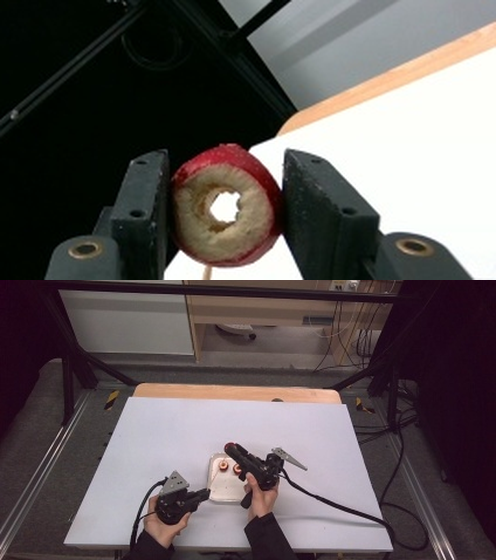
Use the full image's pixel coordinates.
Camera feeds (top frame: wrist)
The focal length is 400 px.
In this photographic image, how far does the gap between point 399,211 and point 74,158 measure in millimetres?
1081

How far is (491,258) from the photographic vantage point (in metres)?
0.21

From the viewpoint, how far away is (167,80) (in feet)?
4.64

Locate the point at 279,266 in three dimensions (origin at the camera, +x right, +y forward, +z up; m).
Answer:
(0.025, 0.332, -0.104)

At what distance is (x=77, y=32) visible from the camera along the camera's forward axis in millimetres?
1265

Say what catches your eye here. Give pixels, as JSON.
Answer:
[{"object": "cored fruit", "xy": [227, 206]}]

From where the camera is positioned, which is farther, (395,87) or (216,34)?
(216,34)

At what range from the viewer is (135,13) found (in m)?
1.37

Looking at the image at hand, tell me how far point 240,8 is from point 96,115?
74.0 centimetres

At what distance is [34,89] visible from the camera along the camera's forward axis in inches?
44.72

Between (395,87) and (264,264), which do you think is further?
(395,87)

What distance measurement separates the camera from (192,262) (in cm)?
45.9

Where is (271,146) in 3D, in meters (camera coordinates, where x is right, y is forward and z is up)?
(0.031, 0.559, -0.009)

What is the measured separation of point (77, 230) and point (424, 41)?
4.108ft

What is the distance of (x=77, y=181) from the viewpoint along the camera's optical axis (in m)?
1.16

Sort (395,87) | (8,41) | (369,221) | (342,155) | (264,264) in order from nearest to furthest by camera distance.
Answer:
(369,221) < (264,264) < (342,155) < (395,87) < (8,41)

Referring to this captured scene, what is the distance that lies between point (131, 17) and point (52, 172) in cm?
60.0

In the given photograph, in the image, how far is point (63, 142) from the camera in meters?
1.15
